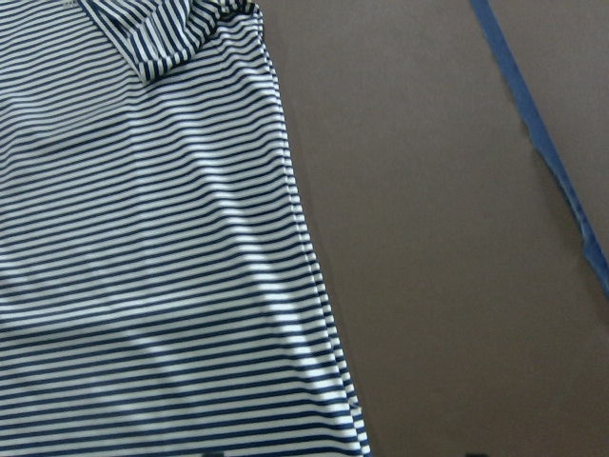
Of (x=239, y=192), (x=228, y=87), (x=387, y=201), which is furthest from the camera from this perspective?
(x=228, y=87)

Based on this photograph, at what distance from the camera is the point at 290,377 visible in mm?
246

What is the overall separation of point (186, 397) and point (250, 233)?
0.103 metres

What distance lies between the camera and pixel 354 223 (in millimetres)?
261

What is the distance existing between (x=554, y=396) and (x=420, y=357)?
0.218 ft

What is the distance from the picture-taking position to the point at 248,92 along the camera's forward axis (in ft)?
0.966

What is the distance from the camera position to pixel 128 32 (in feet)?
1.067

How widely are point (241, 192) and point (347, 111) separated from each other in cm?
8.5

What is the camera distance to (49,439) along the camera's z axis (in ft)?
0.881

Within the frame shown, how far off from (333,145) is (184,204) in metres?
0.104

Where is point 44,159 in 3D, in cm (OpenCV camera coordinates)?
(-18.8, -4.9, 31.6)

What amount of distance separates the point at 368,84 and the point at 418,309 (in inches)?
5.61

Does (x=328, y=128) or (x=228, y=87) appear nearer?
(x=328, y=128)

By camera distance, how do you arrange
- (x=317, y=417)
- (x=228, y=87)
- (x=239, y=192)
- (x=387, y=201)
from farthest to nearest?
1. (x=228, y=87)
2. (x=239, y=192)
3. (x=387, y=201)
4. (x=317, y=417)

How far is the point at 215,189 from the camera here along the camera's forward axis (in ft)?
0.926

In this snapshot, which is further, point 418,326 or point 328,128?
point 328,128

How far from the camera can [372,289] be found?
250 mm

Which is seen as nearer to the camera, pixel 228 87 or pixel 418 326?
pixel 418 326

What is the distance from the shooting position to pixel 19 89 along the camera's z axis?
1.110 ft

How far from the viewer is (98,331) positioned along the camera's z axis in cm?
27.4

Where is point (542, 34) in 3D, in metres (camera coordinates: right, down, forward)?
(0.141, -0.114, 0.261)

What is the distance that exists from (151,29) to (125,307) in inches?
7.85

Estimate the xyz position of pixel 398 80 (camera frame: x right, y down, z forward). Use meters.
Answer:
(0.058, -0.092, 0.275)
